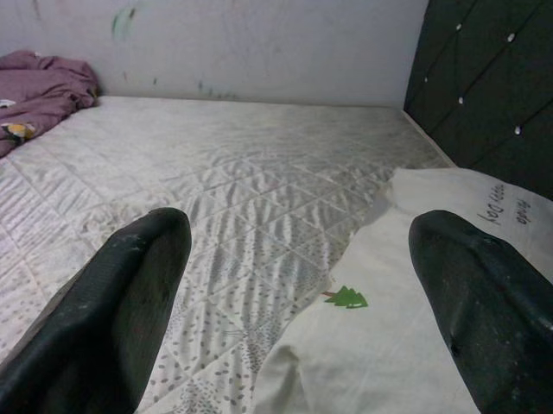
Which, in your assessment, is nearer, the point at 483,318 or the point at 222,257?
the point at 483,318

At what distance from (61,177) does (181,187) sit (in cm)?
30.0

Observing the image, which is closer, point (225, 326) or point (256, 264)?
point (225, 326)

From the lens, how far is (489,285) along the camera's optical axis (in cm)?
6.7

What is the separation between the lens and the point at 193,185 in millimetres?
855

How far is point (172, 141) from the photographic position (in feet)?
3.485

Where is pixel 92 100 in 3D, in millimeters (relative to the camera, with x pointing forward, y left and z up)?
(1271, 673, 381)

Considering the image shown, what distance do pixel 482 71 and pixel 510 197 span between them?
1.621 ft

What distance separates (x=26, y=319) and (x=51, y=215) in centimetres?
28.1

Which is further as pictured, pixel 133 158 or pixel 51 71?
pixel 51 71

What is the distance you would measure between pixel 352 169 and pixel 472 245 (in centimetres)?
91.1

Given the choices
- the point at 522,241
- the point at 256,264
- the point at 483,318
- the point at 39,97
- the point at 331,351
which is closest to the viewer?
the point at 483,318

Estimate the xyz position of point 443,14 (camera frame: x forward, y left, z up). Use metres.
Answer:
(1.109, -0.514, 0.604)

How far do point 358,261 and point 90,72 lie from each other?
1.333m

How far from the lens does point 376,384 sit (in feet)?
1.134

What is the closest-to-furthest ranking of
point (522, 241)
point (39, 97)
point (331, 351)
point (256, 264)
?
point (331, 351) < point (522, 241) < point (256, 264) < point (39, 97)

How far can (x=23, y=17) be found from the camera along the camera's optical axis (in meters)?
1.273

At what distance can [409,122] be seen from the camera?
128.3 cm

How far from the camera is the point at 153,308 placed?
7.7 cm

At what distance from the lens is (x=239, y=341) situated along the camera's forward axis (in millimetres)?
503

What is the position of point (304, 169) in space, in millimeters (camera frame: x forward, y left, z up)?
(951, -66, 98)

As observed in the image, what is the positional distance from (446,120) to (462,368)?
1.135 meters

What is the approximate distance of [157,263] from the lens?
78 millimetres
